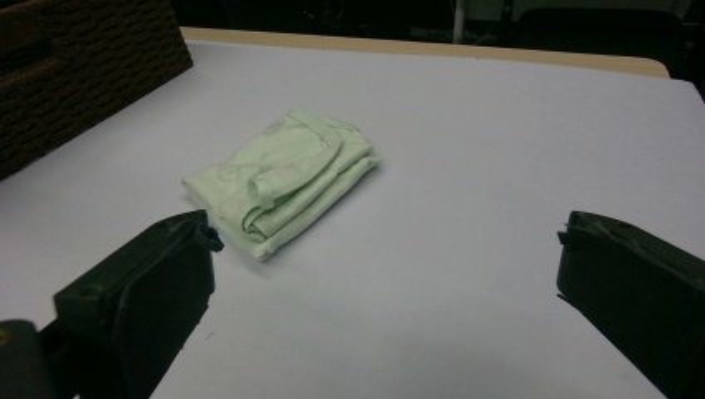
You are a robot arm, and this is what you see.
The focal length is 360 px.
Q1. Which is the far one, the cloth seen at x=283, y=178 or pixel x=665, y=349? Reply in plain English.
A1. the cloth seen at x=283, y=178

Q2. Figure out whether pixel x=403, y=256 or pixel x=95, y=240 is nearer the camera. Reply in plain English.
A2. Pixel x=403, y=256, it seems.

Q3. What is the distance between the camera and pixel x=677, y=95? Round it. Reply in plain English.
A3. The camera is 32 cm from pixel x=677, y=95.

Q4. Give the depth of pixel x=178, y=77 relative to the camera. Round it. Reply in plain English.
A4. Around 47 cm.

